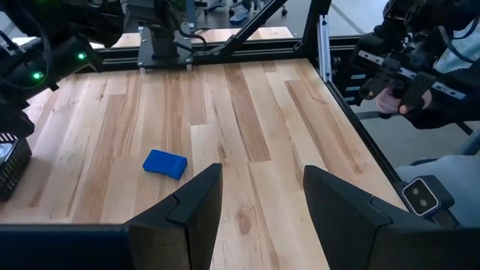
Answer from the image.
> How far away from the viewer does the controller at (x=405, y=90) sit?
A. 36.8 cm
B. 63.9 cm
A. 36.8 cm
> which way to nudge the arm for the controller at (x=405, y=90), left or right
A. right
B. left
A. right
